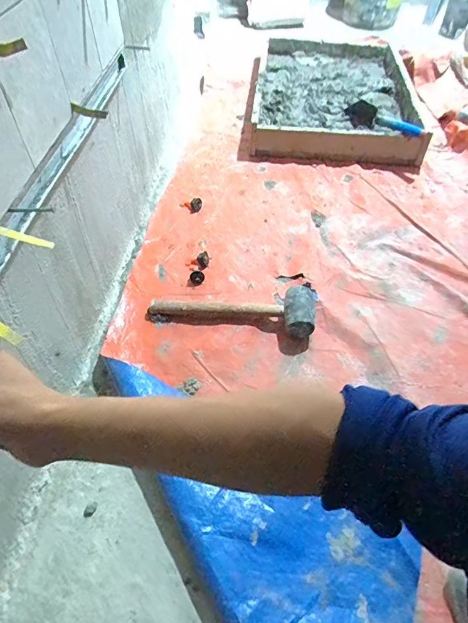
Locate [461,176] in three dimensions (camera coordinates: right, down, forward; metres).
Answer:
(0.732, -0.435, 1.310)

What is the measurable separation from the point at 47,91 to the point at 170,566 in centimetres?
67.3

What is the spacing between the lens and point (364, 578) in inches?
22.94

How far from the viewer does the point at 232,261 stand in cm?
98.9

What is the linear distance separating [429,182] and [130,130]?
0.90 metres

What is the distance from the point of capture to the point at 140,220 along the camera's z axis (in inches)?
41.02

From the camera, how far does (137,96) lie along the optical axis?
38.23 inches

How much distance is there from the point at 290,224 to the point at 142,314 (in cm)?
48.3

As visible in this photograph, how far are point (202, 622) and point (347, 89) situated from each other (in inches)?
65.60

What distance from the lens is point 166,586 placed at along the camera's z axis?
0.57 m

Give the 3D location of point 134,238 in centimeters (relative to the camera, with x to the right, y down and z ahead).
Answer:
(-24.3, -17.9, 99.4)

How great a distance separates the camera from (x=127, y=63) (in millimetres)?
870

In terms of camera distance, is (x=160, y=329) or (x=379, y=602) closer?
(x=379, y=602)

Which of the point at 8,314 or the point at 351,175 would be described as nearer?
the point at 8,314

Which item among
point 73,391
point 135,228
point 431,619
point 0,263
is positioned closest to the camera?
point 0,263

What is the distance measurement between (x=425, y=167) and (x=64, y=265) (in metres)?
1.17

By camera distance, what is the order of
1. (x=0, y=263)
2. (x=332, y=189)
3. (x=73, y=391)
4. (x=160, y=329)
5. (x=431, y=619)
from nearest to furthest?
1. (x=0, y=263)
2. (x=431, y=619)
3. (x=73, y=391)
4. (x=160, y=329)
5. (x=332, y=189)

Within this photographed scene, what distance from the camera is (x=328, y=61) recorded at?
1.78 m

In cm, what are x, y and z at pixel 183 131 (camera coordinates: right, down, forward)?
(-16.3, -58.2, 131.4)

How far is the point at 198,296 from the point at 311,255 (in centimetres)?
31.0

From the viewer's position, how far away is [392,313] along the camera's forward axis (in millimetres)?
899

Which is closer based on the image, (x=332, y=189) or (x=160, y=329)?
(x=160, y=329)

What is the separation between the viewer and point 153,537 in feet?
1.98
